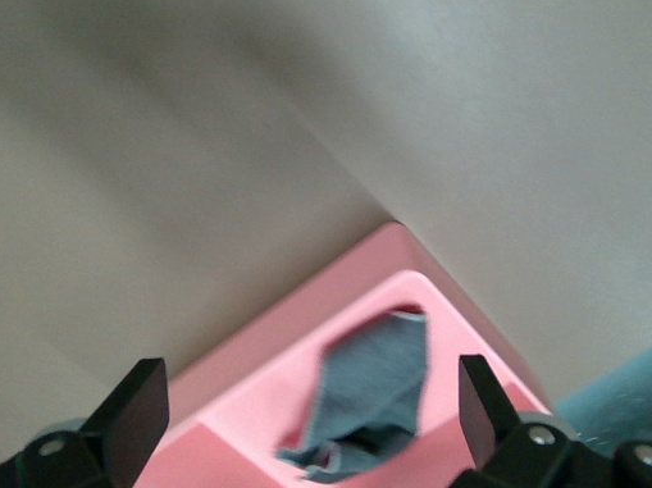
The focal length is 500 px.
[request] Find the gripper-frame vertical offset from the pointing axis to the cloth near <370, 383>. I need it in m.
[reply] Down by 0.164m
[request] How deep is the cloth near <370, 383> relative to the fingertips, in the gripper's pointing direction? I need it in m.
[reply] 0.286m
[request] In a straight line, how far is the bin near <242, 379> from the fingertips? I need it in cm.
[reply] 24.2cm
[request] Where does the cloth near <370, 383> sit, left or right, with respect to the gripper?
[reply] Right
